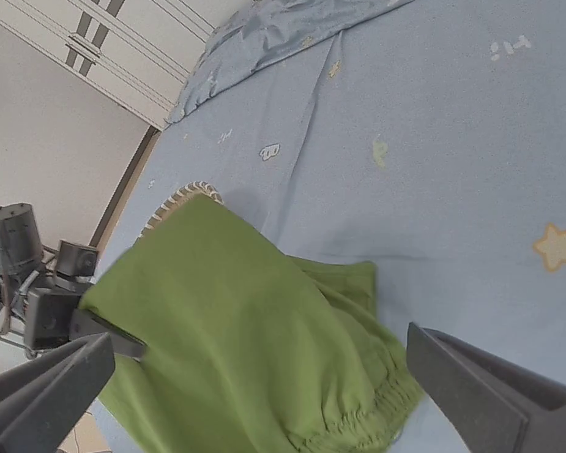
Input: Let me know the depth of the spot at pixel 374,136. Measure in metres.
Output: ~0.397 metres
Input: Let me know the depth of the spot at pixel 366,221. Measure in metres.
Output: ~0.352 metres
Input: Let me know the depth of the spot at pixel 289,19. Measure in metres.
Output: ~0.665 metres
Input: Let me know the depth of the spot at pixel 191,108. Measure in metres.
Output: ~1.054 metres
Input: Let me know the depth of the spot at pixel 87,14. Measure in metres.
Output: ~1.300 metres
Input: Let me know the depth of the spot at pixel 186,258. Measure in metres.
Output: ~0.240 metres
